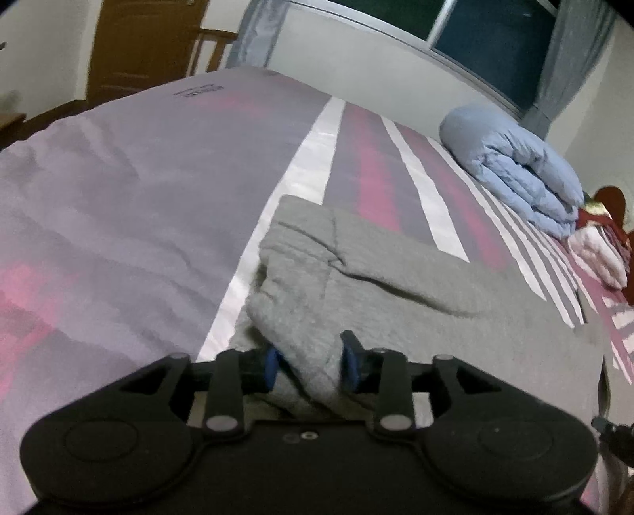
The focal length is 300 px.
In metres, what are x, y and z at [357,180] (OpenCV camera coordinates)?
(0.060, -0.120, 0.385)

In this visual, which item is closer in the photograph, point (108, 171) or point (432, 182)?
point (108, 171)

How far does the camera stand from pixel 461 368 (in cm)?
8.4

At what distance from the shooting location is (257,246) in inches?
8.57

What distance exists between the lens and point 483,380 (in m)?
0.08

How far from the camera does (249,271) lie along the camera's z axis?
0.646ft

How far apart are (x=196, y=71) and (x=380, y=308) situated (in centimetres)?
171.3

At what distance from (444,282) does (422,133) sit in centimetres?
157.4

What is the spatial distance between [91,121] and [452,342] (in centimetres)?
46.3

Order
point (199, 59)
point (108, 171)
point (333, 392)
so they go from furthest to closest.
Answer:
point (199, 59)
point (108, 171)
point (333, 392)

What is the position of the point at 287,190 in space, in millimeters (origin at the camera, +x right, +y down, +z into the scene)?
(-26, -81, 297)

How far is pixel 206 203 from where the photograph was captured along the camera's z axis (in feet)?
0.76

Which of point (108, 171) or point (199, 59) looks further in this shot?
point (199, 59)

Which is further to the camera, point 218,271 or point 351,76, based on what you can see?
point 351,76

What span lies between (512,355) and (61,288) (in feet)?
1.15

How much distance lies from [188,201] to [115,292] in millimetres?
109

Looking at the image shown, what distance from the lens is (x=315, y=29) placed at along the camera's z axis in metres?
1.16

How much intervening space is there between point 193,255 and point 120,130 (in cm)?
23.7

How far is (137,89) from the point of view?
4.256 feet

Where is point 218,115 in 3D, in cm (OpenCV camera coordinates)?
(-14.7, -24.0, 39.7)

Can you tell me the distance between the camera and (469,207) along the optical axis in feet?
1.66

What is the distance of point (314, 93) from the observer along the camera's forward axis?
0.85m

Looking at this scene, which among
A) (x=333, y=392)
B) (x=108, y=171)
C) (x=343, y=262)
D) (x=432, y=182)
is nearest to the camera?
(x=333, y=392)
